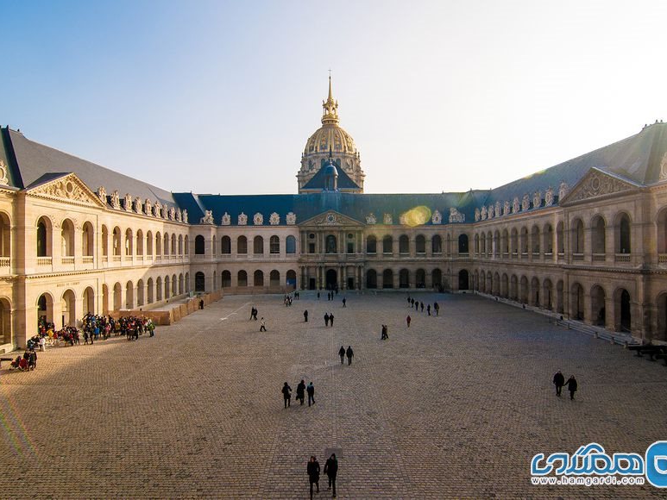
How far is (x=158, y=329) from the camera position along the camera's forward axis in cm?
3835

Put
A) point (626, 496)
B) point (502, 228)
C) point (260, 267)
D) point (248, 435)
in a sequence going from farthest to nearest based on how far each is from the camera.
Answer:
1. point (260, 267)
2. point (502, 228)
3. point (248, 435)
4. point (626, 496)

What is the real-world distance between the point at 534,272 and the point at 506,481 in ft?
128

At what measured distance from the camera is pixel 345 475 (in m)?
13.9

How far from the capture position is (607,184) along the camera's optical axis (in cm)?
3447

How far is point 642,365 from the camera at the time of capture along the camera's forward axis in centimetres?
2590

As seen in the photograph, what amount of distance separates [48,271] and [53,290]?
1674mm

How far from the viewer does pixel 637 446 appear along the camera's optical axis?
611 inches

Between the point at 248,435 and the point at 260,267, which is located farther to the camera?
the point at 260,267

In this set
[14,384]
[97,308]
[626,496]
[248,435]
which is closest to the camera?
[626,496]

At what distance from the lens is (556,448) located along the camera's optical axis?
608 inches

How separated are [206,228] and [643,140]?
5663cm

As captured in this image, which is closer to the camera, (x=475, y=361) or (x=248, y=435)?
(x=248, y=435)

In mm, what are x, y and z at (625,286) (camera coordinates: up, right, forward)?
(-2774, 21998, 32598)

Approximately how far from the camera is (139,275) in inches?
1939

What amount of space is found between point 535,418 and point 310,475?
10.6 metres

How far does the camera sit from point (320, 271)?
71.4 metres

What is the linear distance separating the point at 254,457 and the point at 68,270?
1146 inches

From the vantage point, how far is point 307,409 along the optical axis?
19.4 meters

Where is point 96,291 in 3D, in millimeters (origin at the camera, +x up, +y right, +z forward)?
(-3885, -21986, 39652)

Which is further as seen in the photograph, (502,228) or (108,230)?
(502,228)

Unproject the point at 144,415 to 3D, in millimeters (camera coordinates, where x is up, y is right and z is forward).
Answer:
(-7163, -8192, 18564)

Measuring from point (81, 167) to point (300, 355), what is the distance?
3253 centimetres
